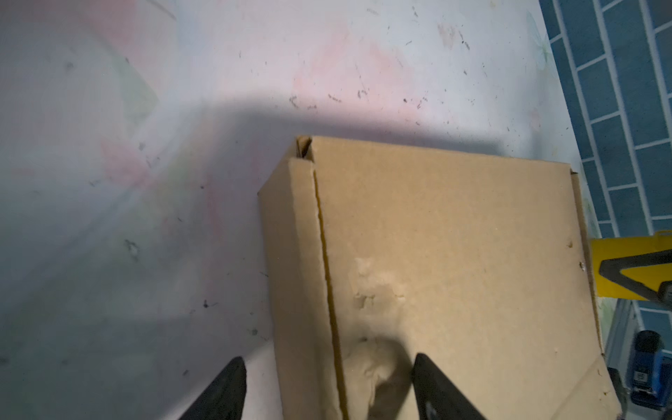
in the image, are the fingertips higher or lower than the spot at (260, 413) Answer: higher
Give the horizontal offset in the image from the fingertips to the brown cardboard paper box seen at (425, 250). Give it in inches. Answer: right: 1.9 inches
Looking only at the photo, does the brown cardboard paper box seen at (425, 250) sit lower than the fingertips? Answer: no
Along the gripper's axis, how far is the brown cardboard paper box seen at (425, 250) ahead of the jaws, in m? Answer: roughly 0.032 meters
